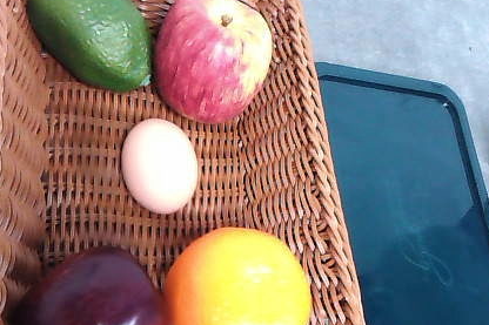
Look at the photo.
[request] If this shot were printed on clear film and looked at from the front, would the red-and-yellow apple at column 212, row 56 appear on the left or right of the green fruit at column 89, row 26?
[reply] Right
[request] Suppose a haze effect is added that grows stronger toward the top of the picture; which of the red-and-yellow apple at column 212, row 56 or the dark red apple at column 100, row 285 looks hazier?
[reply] The red-and-yellow apple
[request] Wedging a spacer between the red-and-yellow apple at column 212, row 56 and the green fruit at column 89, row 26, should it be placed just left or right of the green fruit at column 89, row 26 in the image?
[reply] Right
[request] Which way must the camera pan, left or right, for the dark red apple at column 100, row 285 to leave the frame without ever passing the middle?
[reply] Right
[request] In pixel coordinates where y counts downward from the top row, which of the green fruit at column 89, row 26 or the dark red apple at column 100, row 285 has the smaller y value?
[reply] The green fruit
